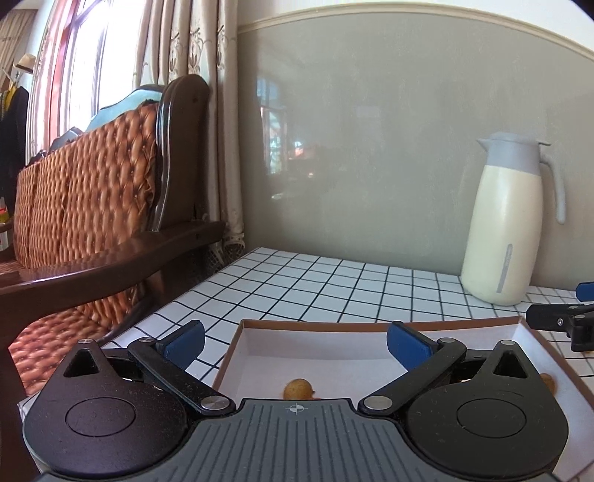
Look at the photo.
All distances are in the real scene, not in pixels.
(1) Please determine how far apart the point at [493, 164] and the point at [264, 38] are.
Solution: 21.9 in.
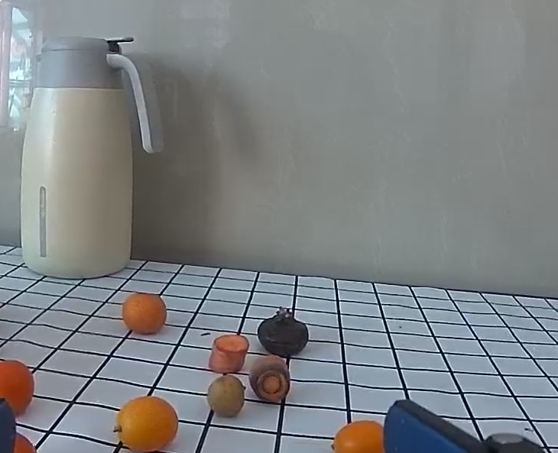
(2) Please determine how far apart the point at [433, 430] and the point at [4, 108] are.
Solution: 30.5 in.
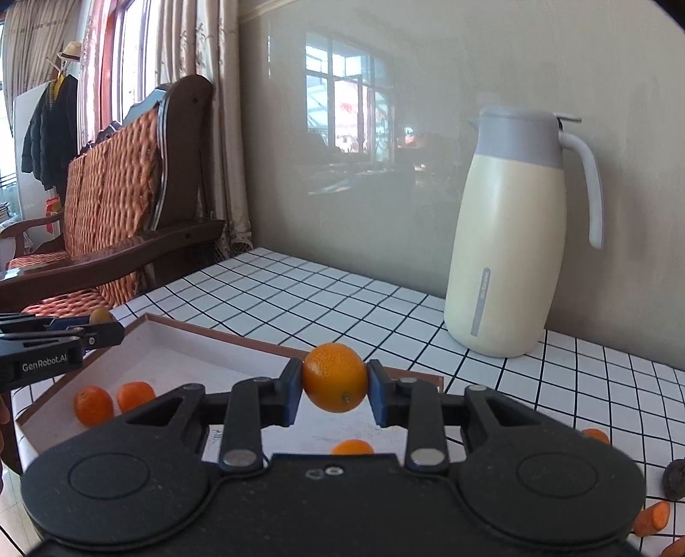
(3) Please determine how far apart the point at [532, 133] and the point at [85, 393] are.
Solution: 19.3 in.
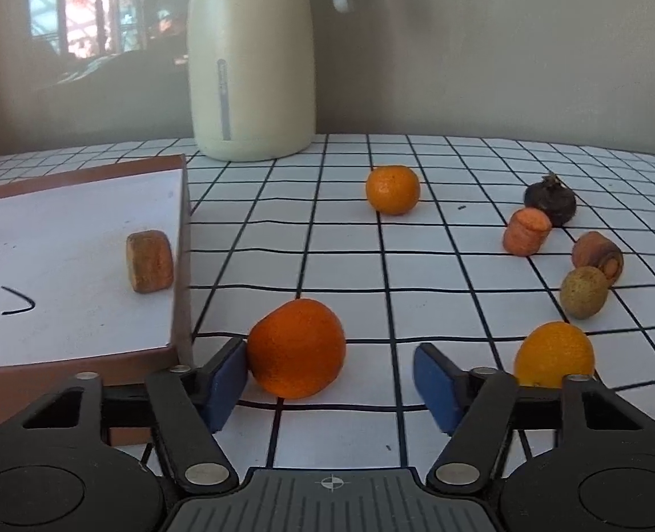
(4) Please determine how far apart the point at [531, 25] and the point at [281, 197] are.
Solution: 16.0 in.
